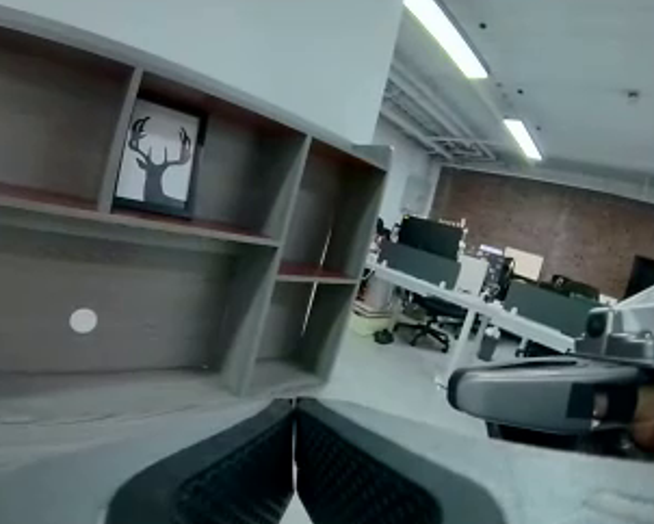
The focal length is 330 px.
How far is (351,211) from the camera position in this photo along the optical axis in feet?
2.68

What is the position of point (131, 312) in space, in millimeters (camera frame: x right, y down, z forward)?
(-382, 105, 576)

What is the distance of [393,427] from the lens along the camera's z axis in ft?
0.29

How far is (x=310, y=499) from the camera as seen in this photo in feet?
0.32

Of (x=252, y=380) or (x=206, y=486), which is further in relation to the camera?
(x=252, y=380)

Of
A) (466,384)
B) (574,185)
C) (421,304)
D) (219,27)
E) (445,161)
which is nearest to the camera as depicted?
(466,384)

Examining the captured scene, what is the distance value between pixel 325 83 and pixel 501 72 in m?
3.13

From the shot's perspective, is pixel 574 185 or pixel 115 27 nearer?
pixel 115 27

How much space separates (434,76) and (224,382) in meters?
3.81

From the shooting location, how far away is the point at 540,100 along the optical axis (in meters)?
3.10

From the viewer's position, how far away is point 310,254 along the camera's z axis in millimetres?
846

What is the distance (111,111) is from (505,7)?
2773 mm

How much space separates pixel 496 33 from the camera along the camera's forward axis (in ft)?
7.35

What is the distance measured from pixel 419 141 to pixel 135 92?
5430 mm

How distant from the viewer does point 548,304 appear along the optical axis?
226.3cm

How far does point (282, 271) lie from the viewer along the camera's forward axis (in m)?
0.65

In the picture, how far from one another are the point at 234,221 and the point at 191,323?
244mm

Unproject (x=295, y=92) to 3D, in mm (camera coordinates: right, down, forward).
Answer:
(-68, -385, 680)

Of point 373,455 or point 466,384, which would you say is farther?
point 466,384

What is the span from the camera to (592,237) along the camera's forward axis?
440.6 centimetres

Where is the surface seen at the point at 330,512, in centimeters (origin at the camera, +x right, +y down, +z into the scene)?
(0.2, 7.7, 8.8)

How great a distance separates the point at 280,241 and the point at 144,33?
45.3 cm

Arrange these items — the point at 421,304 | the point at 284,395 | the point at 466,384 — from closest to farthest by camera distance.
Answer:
the point at 466,384
the point at 284,395
the point at 421,304
